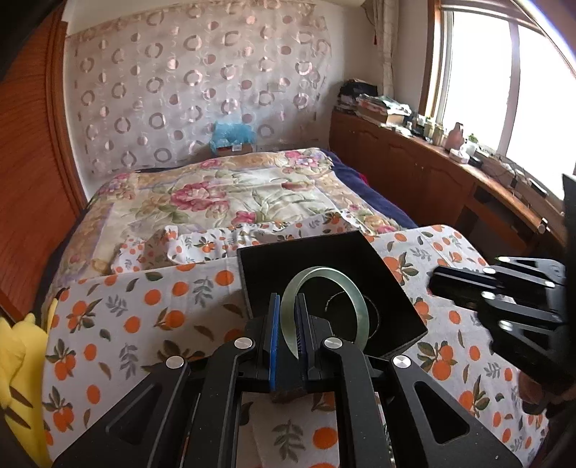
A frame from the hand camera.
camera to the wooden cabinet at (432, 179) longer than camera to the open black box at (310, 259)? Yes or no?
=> yes
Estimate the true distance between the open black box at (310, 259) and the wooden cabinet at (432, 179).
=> about 133.8 cm
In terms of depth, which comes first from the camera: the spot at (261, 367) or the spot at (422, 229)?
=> the spot at (261, 367)
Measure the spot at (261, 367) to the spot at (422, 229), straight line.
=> about 36.6 cm
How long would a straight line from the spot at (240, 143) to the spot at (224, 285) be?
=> about 174.5 cm
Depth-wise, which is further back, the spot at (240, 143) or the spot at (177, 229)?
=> the spot at (240, 143)
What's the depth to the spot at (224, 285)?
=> about 23.2 cm
